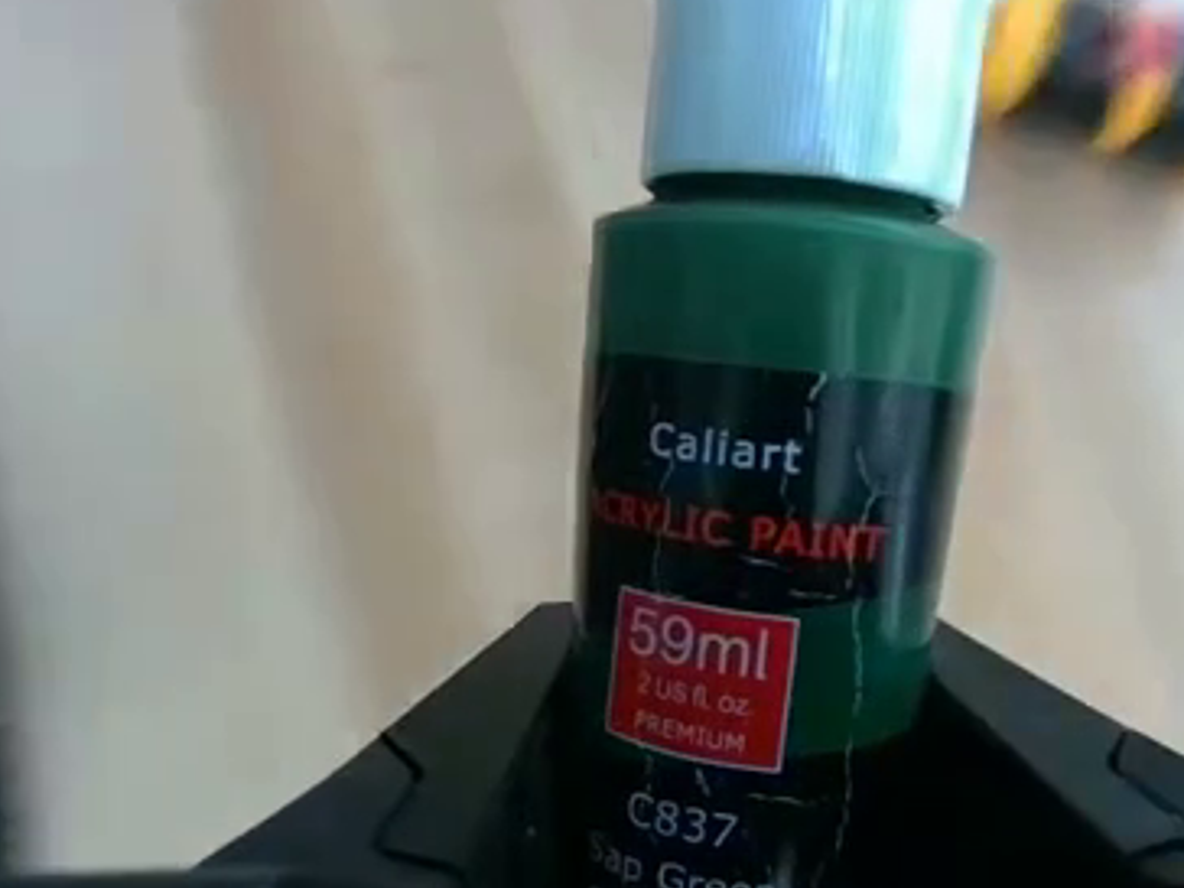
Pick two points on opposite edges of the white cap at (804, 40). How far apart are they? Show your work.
True size ≈ 2.5 cm
Endpoints: (659, 26), (979, 57)
Size in the image = √((979 - 659)² + (57 - 26)²) = 321 px
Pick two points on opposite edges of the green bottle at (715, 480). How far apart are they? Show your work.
True size ≈ 2.9 cm
Endpoints: (580, 469), (952, 500)
Size in the image = √((952 - 580)² + (500 - 469)²) = 373 px
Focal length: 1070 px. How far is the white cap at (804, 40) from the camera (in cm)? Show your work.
Depth = focal length · true size / size in the image = 1070 · 2.5 / 321 = 8.3 cm
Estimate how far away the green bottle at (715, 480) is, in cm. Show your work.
Depth = focal length · true size / size in the image = 1070 · 2.9 / 373 = 8.3 cm
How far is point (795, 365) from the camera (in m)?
0.076
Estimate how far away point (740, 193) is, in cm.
8.1
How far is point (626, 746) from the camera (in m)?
0.083
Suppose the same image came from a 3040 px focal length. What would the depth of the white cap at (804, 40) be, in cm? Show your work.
Depth = focal length · true size / size in the image = 3040 · 2.5 / 321 = 23.7 cm
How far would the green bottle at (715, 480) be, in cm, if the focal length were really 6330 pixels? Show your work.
Depth = focal length · true size / size in the image = 6330 · 2.9 / 373 = 49.2 cm
